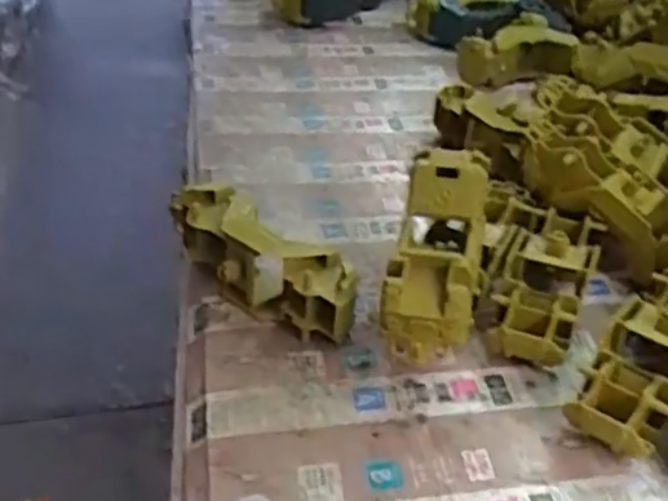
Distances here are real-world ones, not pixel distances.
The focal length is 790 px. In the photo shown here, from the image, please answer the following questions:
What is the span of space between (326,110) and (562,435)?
0.490m

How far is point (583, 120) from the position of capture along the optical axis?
629 mm

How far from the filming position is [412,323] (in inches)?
18.47

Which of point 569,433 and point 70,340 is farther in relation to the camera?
point 70,340

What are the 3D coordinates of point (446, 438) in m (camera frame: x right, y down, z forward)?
(0.068, 0.113, 0.472)

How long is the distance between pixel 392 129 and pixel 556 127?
0.227m

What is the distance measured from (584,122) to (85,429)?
3.685 ft

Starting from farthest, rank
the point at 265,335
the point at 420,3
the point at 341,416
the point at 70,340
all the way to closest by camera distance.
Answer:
the point at 70,340 → the point at 420,3 → the point at 265,335 → the point at 341,416

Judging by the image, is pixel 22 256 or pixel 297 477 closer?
pixel 297 477

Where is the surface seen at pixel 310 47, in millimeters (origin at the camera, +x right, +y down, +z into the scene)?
(-29, -256, 1001)

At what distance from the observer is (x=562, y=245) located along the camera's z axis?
0.551 meters

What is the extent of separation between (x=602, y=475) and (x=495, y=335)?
0.109m

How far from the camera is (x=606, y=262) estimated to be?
0.638 m

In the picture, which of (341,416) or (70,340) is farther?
(70,340)

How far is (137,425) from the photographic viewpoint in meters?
1.435

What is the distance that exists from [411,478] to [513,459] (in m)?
0.062

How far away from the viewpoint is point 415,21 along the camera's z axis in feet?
3.331

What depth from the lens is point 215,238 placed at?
0.596m

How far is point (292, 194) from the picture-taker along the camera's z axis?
72.0 cm

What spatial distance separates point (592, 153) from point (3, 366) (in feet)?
4.700

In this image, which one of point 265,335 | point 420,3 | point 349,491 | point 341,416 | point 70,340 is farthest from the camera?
point 70,340

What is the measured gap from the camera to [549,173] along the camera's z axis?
0.608 meters

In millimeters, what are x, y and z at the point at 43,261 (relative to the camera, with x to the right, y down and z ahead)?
(-626, 24, 1761)
